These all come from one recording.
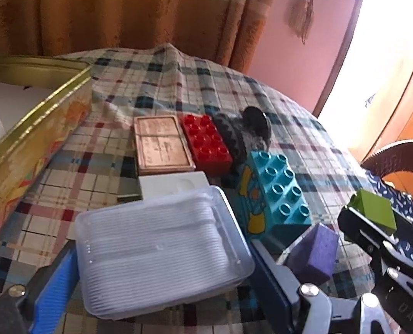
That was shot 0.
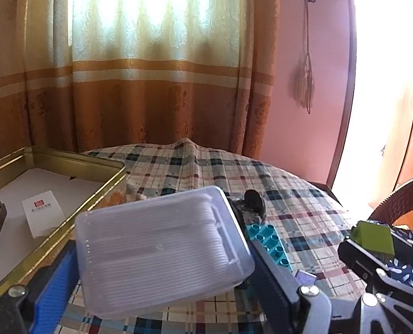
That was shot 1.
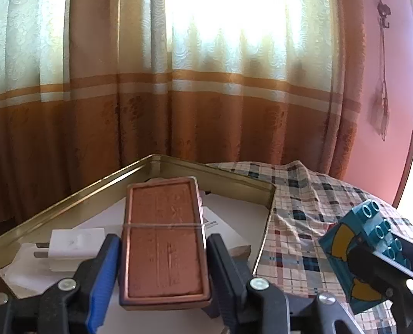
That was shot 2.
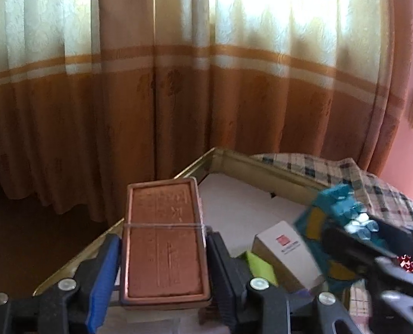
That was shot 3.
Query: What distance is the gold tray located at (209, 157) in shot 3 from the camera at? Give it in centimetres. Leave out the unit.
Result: 31.3
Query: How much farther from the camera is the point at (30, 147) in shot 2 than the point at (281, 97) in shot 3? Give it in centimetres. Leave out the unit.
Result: 13.6
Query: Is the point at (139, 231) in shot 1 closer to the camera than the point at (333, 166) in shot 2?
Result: Yep.
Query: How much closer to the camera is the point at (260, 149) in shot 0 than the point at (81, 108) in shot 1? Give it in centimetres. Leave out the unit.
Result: 42.5
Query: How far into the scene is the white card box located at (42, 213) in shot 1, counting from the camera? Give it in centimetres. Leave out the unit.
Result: 19.4
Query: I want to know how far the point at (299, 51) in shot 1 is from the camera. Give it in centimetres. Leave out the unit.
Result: 80.3
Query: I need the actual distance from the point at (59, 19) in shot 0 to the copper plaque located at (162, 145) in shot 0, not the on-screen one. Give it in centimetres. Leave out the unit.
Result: 56.2
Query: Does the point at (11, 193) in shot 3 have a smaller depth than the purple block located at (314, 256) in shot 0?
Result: Nope.
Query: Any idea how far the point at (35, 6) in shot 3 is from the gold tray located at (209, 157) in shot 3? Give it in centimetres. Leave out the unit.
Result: 85.6
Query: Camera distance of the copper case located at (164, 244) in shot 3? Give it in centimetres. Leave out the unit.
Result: 10.7
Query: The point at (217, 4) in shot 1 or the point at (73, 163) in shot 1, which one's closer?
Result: point at (73, 163) in shot 1
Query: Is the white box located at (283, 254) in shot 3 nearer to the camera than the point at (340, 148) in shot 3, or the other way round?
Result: white box located at (283, 254) in shot 3
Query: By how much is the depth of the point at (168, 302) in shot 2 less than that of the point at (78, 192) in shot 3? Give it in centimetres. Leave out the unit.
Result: 86.7
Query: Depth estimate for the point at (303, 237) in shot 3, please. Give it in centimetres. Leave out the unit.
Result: 14.9
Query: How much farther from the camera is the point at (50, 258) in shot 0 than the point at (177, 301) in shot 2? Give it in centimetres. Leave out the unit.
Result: 2.2
